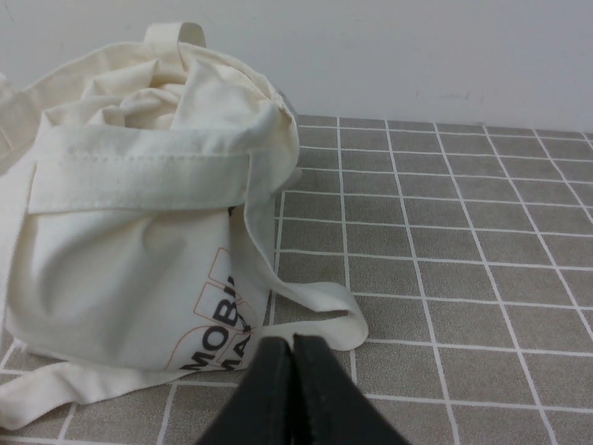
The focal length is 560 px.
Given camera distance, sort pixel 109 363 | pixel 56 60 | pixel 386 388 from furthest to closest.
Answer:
pixel 56 60 > pixel 386 388 > pixel 109 363

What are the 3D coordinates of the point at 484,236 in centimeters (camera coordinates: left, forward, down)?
(-13.9, 42.3, 1.0)

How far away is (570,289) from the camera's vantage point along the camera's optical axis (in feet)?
1.241

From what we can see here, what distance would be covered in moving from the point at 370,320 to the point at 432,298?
0.047 metres

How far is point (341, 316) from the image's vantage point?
0.338 metres

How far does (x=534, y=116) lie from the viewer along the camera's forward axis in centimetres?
57.9

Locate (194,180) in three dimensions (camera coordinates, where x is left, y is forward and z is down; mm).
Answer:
(44, 241, -18)

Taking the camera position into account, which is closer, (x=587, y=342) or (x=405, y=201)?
(x=587, y=342)

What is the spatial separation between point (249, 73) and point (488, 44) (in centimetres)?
29.8

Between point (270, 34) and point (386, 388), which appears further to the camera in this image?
point (270, 34)

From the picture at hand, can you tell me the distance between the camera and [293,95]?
579 mm

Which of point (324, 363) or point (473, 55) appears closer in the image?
point (324, 363)

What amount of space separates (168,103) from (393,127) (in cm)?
26.6

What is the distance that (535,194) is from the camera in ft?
1.550

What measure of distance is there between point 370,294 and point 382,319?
2.3cm

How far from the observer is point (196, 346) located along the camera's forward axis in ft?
0.825

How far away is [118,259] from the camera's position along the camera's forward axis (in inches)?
9.02

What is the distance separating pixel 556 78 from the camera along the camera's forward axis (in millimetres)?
554

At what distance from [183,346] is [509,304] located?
21.9 centimetres

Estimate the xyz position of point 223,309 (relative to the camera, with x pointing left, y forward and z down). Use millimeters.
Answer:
(33, 256, 40)

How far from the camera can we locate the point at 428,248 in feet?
1.346

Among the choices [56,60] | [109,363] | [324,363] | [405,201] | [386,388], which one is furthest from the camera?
[56,60]

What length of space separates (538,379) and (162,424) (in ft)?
0.671
